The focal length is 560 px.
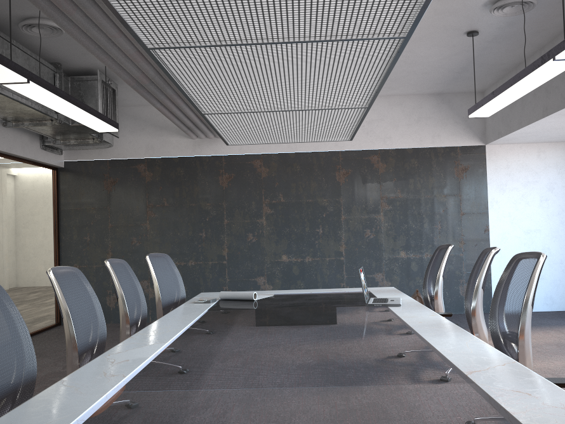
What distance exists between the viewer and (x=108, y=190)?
28.6 feet

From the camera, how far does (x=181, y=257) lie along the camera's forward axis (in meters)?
8.66

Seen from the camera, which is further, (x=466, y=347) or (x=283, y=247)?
(x=283, y=247)

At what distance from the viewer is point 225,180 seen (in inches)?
342

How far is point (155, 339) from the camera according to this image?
10.3 ft

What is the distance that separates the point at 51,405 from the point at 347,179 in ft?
22.9

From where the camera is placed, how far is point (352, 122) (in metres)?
5.22

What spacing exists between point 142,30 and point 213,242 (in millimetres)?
6118

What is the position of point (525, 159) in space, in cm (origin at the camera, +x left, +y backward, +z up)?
(-368, -854, 79)

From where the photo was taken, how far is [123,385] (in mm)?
2205

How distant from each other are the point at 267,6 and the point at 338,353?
1.61 meters

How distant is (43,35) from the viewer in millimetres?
5419

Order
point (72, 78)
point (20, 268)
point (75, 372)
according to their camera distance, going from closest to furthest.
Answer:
point (75, 372)
point (72, 78)
point (20, 268)

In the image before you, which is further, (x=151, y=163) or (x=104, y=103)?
(x=151, y=163)

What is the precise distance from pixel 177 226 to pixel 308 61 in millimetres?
5788

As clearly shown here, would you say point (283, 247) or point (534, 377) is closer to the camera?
point (534, 377)

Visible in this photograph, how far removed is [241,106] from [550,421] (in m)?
3.28

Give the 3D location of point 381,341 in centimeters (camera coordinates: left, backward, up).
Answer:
(-51, -289, -67)

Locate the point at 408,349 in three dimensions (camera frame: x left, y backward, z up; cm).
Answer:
(-60, -269, -66)

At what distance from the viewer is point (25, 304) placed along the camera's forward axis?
301 inches

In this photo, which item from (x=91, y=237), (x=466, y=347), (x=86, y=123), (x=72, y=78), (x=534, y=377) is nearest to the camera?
(x=534, y=377)

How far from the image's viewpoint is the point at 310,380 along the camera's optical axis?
7.18ft

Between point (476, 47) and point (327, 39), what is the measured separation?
419 centimetres
